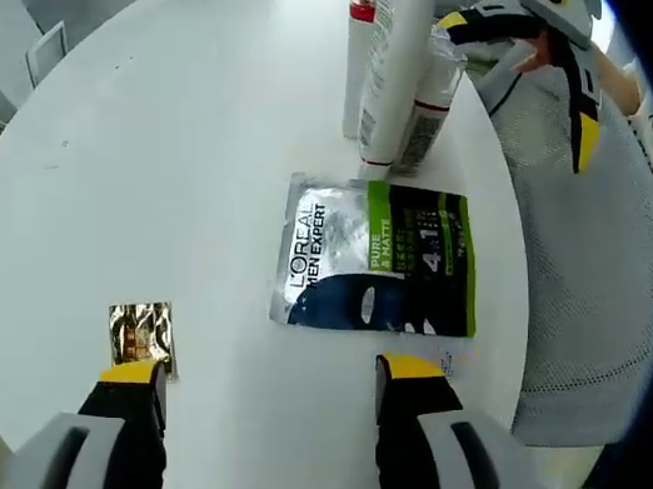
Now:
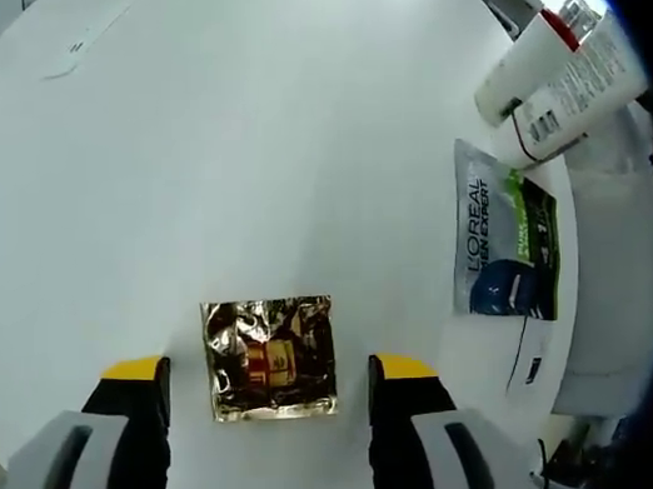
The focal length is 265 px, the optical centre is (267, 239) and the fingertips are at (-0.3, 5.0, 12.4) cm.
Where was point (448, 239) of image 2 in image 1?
[269, 263]
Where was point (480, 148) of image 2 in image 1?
[334, 172]
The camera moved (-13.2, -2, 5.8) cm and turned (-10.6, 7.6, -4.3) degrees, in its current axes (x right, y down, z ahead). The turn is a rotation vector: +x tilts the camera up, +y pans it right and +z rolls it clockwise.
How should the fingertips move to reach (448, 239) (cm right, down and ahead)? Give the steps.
Same point in image 1: (269, 263)
Lens distortion: too large to triangulate
Depth: about 13.1 cm
Right of the camera: about 10.7 cm
Down from the camera: about 0.0 cm
From the fingertips = (right, down, depth) - fingertips = (10.7, 0.0, 13.1) - (-0.3, 5.0, 12.4) = (11.0, -5.0, 0.7) cm
If I closed now, would that point be between the fingertips? no
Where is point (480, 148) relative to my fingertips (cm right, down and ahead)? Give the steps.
Same point in image 1: (334, 172)
Lens distortion: too large to triangulate
Depth: about 14.5 cm
Right of the camera: about 16.4 cm
Down from the camera: about -7.0 cm
From the fingertips = (right, down, depth) - fingertips = (16.4, -7.0, 14.5) - (-0.3, 5.0, 12.4) = (16.7, -12.0, 2.1) cm
If I closed now, would that point be between the fingertips? no
